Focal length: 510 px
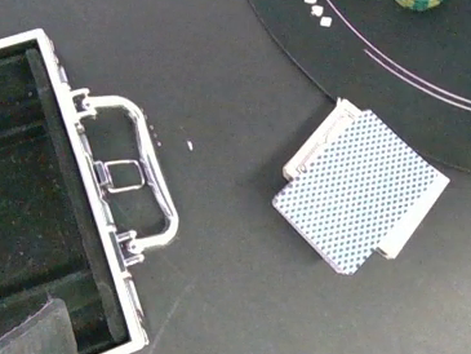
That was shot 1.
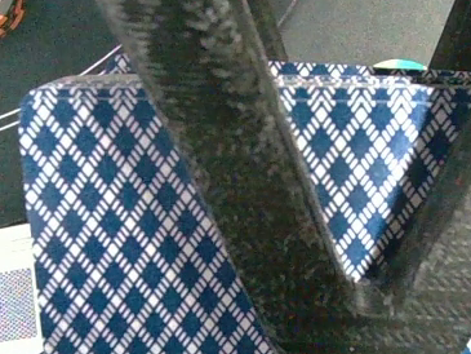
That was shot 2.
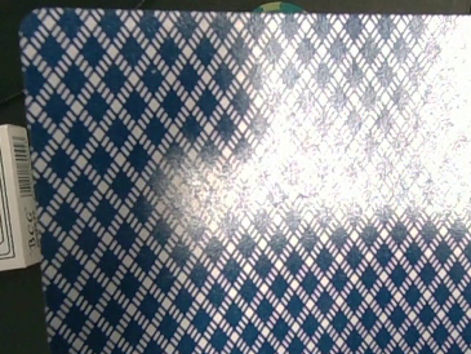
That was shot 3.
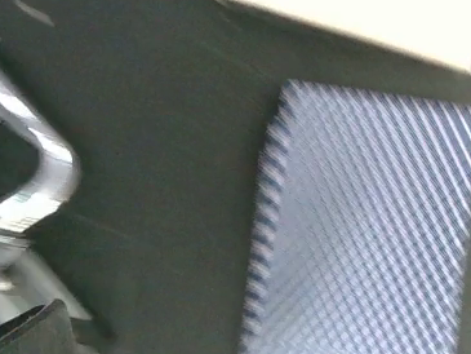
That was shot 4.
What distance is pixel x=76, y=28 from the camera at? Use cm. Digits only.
19.1
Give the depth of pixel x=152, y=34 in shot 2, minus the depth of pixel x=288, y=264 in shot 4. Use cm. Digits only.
-14.5
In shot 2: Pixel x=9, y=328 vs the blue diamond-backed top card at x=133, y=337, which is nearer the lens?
blue diamond-backed top card at x=133, y=337
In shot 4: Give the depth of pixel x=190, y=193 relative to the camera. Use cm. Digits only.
18.9
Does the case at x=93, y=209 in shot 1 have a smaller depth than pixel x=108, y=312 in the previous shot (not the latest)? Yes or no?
No
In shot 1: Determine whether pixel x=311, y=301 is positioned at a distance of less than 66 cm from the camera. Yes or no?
Yes
